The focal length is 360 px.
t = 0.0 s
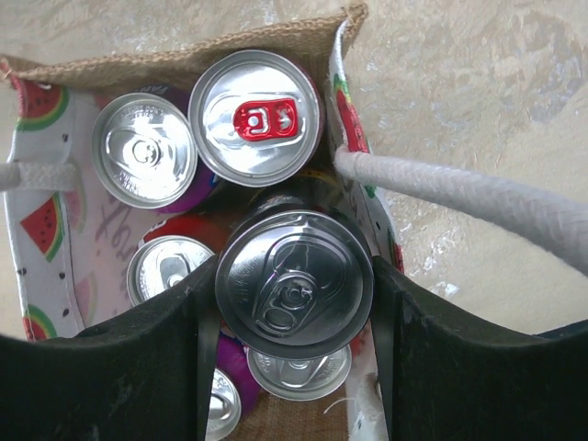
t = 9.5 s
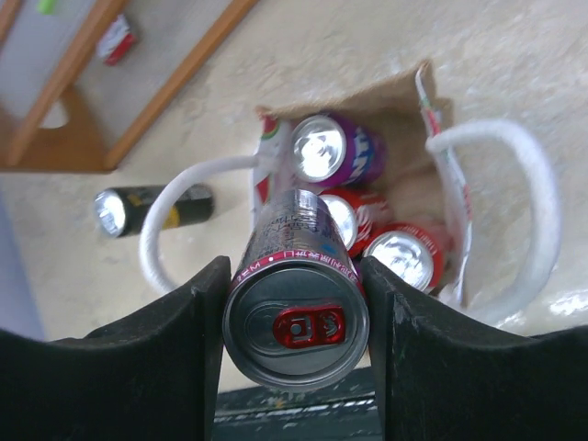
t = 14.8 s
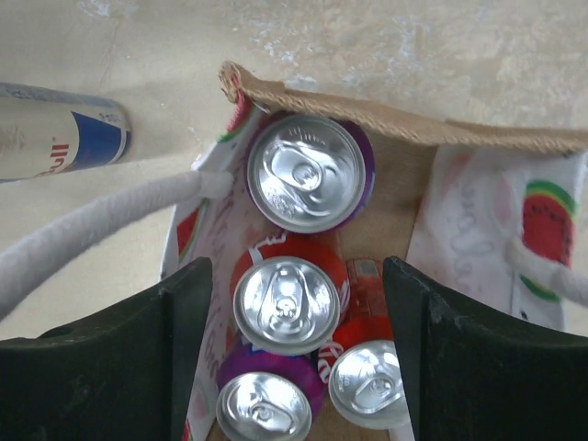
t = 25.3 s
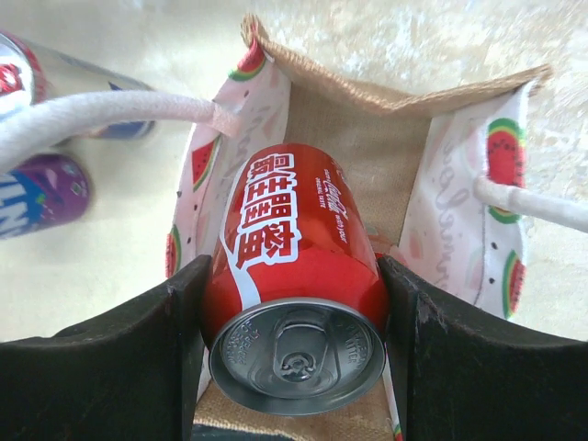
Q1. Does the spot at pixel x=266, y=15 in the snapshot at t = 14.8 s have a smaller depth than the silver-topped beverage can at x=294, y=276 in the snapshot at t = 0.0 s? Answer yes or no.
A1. No.

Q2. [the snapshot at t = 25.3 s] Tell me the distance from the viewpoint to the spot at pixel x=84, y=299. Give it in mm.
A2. 359

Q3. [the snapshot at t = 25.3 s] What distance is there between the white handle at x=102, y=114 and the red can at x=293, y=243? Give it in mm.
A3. 70

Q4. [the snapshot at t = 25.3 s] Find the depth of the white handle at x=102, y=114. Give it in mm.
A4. 108

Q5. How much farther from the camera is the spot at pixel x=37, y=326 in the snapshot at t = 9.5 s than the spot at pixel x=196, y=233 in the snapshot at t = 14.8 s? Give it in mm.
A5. 599

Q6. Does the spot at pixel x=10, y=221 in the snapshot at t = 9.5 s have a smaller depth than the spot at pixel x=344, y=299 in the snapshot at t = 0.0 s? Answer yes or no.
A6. No.

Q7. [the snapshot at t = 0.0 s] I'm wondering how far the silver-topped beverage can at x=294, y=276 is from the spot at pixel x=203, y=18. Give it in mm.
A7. 231

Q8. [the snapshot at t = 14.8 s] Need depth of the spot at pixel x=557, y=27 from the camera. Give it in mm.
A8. 242

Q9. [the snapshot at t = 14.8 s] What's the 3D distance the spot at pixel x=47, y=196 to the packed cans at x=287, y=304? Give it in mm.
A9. 244

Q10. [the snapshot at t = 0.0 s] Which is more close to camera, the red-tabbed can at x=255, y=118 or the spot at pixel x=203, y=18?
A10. red-tabbed can at x=255, y=118

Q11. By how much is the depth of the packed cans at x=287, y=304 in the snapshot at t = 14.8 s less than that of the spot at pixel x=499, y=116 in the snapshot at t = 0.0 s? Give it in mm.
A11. 79

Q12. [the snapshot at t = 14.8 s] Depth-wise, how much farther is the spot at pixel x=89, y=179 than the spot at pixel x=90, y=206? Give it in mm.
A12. 200

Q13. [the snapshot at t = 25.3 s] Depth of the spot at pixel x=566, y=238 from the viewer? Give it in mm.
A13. 301

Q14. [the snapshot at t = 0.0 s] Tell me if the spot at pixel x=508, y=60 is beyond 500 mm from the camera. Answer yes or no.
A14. No.

